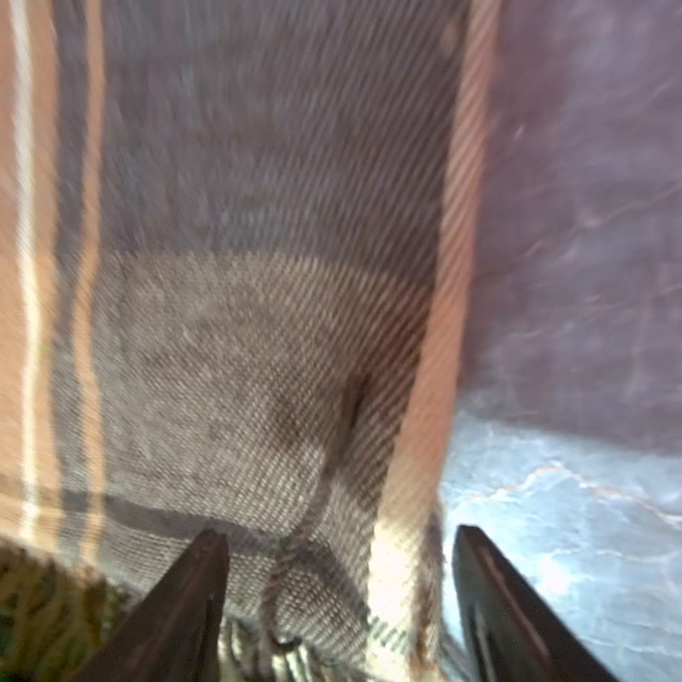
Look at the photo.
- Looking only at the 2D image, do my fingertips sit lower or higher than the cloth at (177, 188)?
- lower
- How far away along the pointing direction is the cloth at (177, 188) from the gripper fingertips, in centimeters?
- 5.6 cm
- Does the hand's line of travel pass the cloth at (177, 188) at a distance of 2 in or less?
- no
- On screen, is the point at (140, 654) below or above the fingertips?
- below
